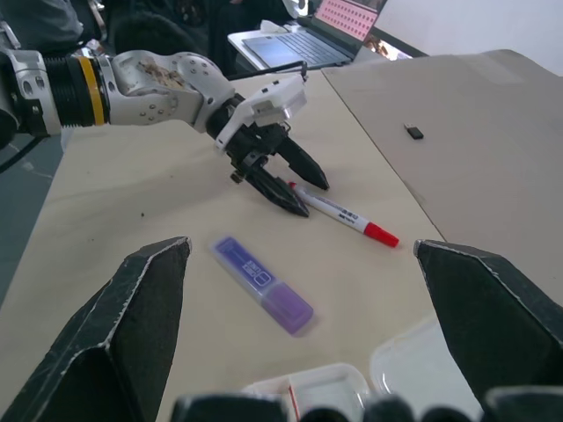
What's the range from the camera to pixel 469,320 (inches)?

3.1

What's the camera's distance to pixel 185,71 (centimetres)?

33.5

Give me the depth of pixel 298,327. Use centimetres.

26.6

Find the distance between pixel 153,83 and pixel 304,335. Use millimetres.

252

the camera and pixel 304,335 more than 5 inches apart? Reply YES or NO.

YES.

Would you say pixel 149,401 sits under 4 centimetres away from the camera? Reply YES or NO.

NO.

